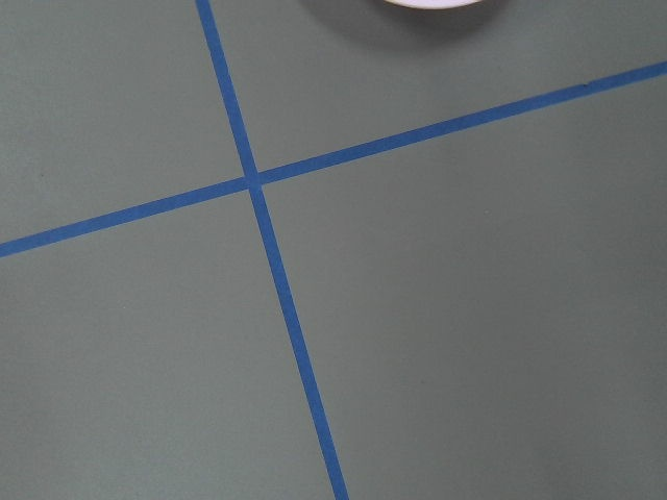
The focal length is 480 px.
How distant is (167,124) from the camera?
1.236 ft

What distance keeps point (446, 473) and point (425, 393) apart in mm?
66

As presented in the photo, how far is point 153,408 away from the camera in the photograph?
0.377m

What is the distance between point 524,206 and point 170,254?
11.06 inches

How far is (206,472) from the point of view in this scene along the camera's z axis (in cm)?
37.9

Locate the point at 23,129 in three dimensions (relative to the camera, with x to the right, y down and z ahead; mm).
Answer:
(-241, -95, 375)

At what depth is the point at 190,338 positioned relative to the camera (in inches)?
14.87

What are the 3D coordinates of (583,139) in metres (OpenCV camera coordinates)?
(0.198, -0.090, 0.383)

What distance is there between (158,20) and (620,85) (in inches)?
14.47

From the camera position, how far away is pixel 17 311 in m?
0.375

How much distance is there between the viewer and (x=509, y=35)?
381 mm

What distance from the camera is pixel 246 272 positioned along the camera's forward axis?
0.378 m

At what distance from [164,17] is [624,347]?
0.447 m

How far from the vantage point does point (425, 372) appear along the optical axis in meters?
0.382

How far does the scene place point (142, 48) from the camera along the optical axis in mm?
376

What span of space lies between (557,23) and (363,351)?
30.2 cm

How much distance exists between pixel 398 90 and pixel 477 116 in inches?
2.59

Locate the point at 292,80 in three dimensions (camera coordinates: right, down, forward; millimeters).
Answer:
(-32, -134, 378)
